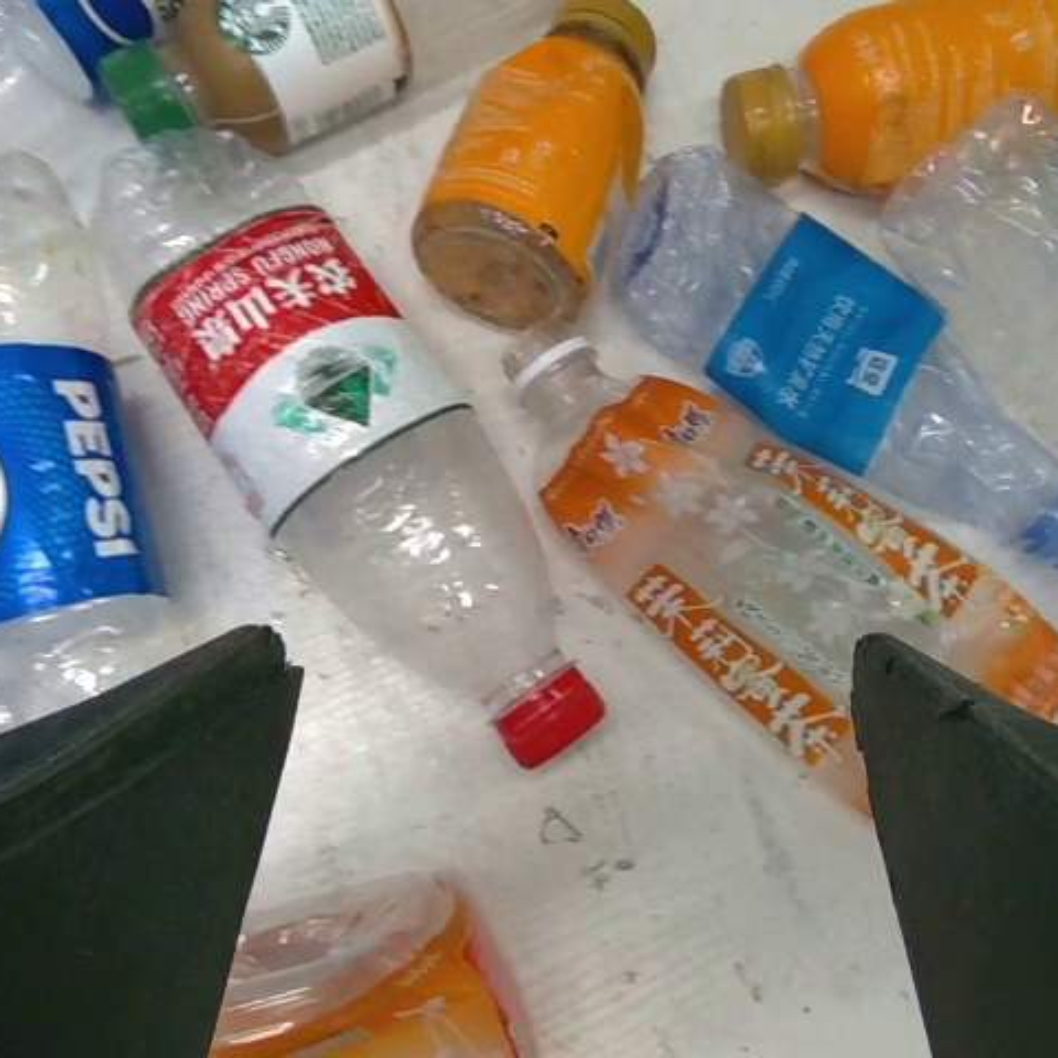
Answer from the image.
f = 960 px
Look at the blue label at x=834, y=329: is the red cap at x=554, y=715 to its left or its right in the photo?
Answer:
Left.
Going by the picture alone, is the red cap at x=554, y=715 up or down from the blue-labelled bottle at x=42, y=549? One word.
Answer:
Down.
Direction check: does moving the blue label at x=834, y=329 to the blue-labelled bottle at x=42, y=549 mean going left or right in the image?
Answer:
Left.
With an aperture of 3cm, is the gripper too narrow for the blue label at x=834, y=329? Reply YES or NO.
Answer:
YES.
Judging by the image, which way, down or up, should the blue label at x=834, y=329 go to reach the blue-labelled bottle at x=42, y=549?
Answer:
Down.
